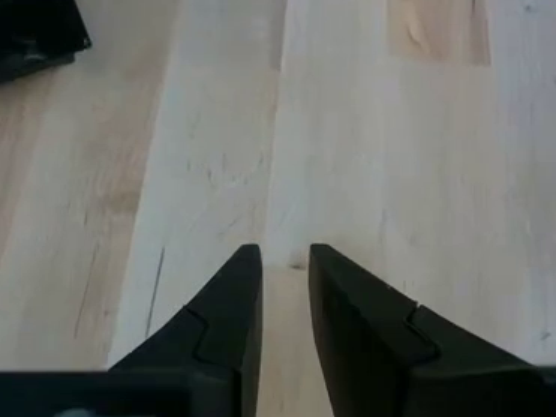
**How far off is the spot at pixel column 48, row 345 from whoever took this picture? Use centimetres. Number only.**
15.8

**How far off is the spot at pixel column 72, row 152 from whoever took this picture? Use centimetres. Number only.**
18.0

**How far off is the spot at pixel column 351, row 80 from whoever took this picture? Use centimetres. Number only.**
20.0

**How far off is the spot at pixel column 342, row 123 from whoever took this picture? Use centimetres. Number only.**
19.3

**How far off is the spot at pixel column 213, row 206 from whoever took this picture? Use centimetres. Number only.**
17.8

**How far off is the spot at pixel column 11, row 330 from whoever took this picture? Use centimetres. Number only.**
15.9

